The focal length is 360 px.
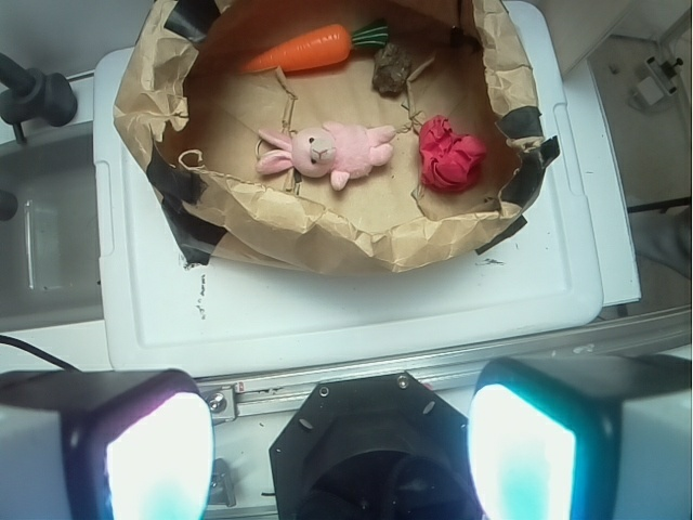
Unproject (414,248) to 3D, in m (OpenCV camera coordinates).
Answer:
(0.046, -0.009, 0.196)

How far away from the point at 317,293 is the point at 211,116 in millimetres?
176

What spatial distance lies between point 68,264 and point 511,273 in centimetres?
38.8

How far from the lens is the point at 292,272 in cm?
28.7

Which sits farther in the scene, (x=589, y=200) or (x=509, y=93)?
(x=589, y=200)

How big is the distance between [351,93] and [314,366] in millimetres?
230

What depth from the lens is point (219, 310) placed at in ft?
0.936

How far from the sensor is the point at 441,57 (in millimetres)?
296

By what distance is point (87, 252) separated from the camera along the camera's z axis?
1.037 ft

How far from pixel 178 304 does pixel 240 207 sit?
14.0 cm

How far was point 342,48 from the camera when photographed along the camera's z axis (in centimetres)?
28.2

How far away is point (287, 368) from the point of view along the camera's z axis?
0.282 meters

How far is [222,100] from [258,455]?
0.970 ft

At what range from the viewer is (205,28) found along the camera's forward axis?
0.215 metres

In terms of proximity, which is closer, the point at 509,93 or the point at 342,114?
the point at 509,93

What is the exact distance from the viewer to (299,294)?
0.937ft

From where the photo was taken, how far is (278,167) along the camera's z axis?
0.935 feet

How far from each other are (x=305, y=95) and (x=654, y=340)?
0.365 meters

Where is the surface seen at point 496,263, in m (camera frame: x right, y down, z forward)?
(0.135, -0.001, 0.286)

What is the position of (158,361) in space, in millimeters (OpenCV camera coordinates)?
(-137, 77, 283)

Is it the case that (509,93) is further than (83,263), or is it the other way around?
(83,263)
